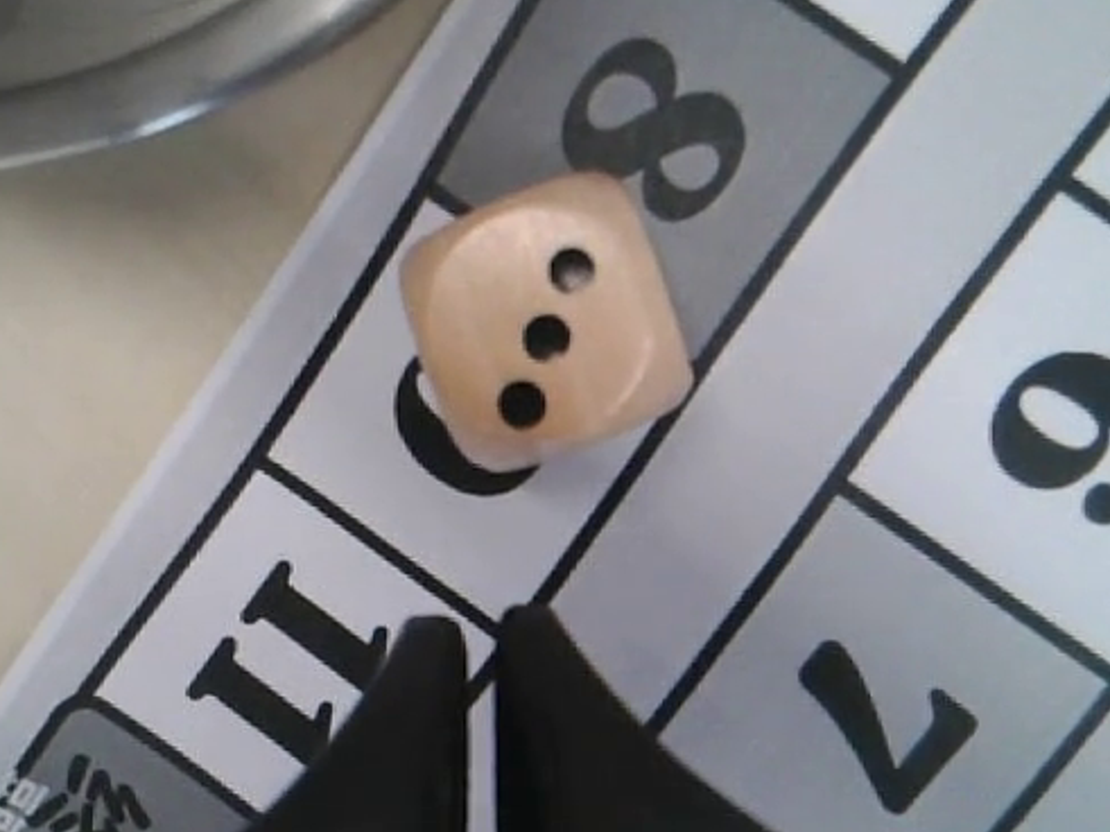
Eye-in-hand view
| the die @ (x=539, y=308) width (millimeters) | 29 |
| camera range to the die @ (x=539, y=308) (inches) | 5 |
